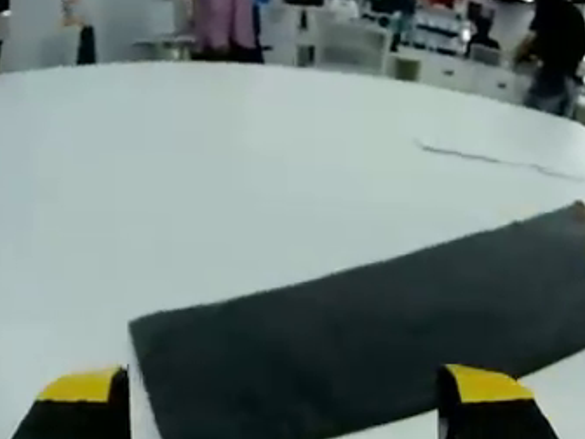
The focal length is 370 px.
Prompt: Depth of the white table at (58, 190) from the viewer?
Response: Close to 29.8 centimeters.

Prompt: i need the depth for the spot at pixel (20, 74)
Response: Depth: 102.3 centimeters.

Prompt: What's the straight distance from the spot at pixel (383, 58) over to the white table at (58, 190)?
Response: It comes to 217.3 centimeters.

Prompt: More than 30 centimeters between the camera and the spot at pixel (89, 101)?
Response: Yep.

